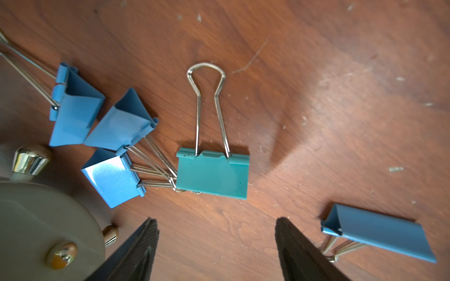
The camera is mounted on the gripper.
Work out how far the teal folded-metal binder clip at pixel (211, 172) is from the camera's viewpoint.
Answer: 10.8 cm.
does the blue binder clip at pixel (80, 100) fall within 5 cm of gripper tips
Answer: No.
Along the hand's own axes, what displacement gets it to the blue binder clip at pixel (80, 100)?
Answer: Left by 8.4 cm, then up by 6.5 cm, then forward by 3.1 cm.
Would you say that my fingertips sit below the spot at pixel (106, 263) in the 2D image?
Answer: No.
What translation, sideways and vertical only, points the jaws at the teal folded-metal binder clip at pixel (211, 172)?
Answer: Left by 0.5 cm, then up by 2.0 cm.
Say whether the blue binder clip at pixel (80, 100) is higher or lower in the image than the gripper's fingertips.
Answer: Higher.
